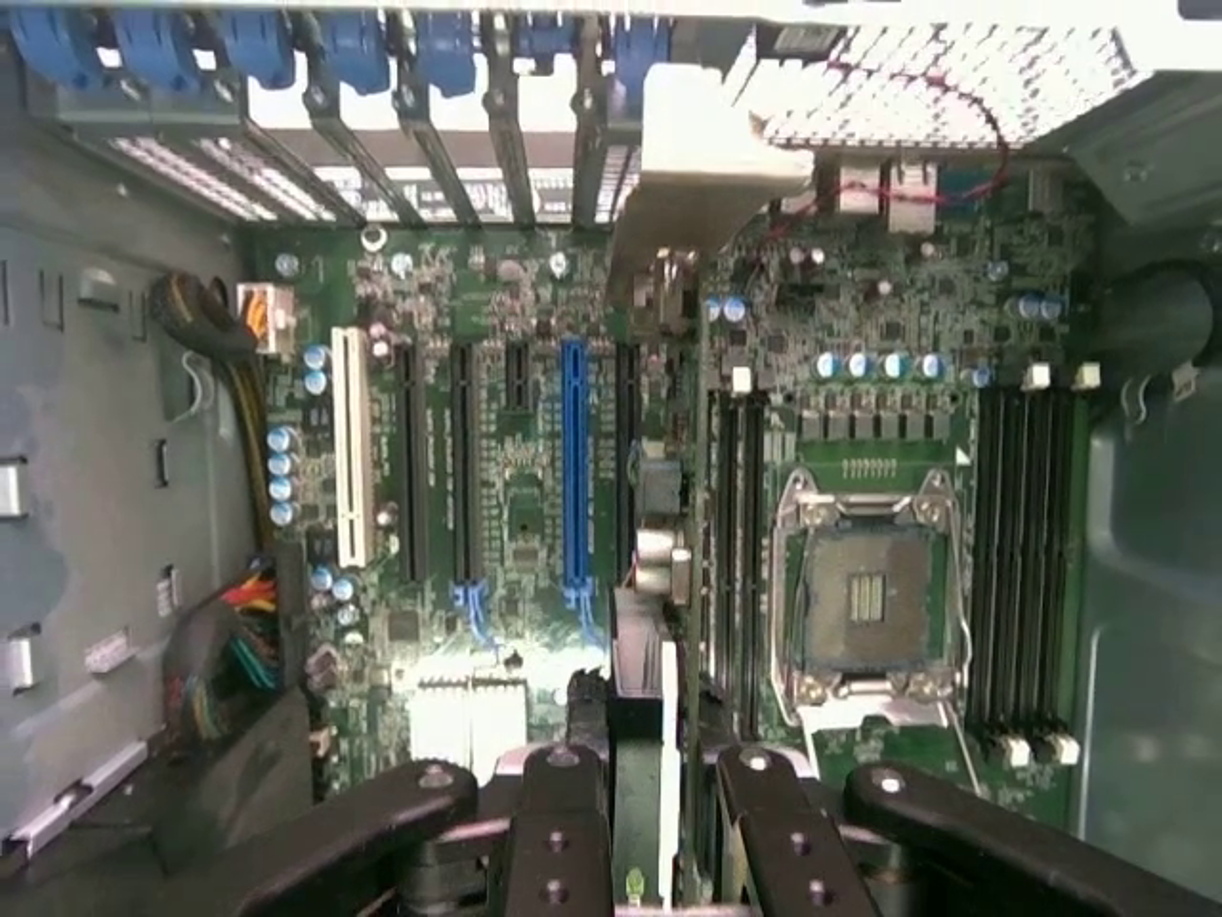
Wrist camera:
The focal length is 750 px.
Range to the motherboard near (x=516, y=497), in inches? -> ~11.4 inches.
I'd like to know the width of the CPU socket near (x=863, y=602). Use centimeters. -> ~7.3 centimeters.
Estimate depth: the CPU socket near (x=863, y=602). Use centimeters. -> ~30.0 centimeters.
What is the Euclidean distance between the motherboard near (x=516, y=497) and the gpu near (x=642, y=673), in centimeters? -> ~16.5 centimeters.
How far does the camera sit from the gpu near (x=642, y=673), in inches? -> ~5.2 inches.
